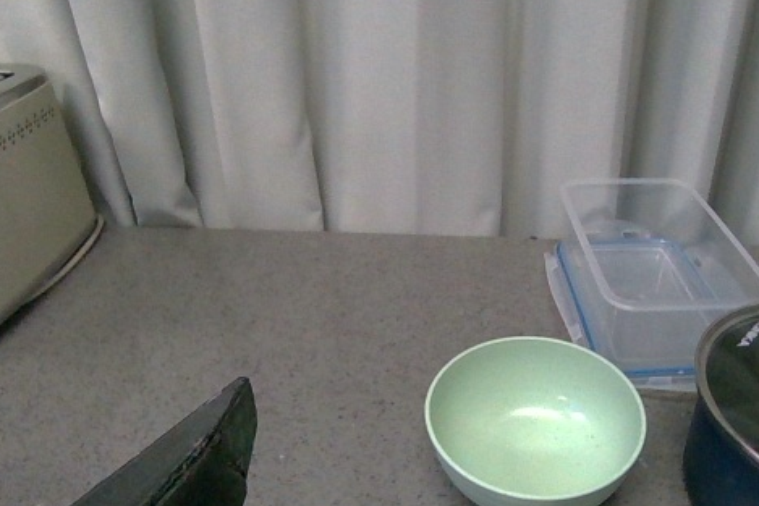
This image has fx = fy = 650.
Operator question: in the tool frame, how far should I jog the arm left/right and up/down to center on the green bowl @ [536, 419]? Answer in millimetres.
The gripper should go 47 millimetres right and 256 millimetres down.

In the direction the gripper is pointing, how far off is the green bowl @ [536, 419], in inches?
About 9.9 inches along the axis.

